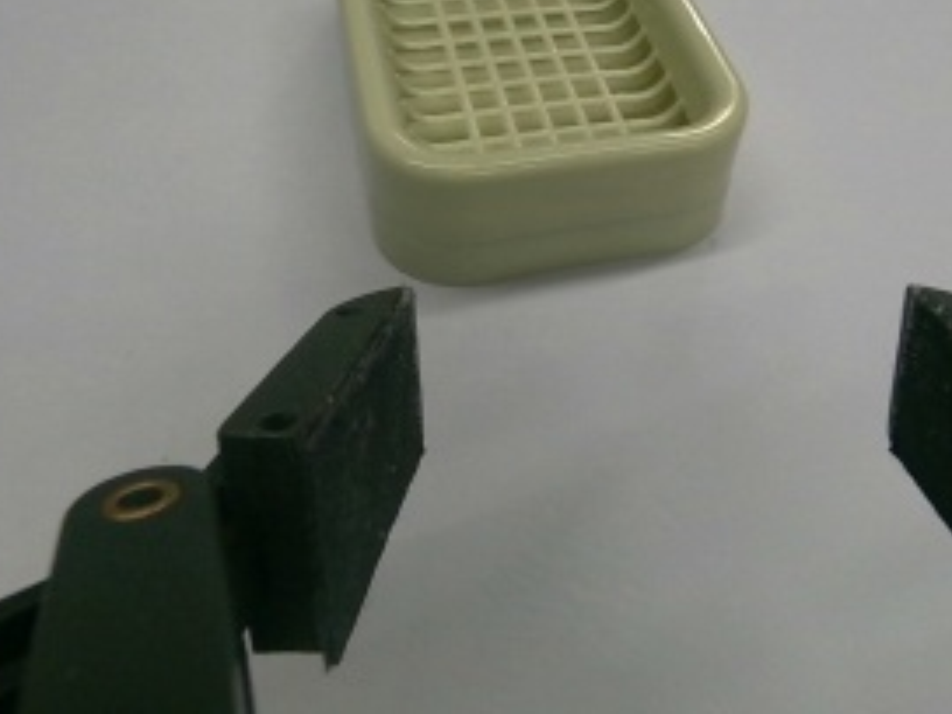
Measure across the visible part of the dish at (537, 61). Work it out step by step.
Physical span: about 8.3 cm
Edges: (359, 92), (712, 39)
Apparent span = sqrt((712 - 359)^2 + (92 - 39)^2) = 357 px
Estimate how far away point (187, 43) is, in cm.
21.3
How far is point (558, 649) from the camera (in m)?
0.13
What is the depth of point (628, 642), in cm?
13.1
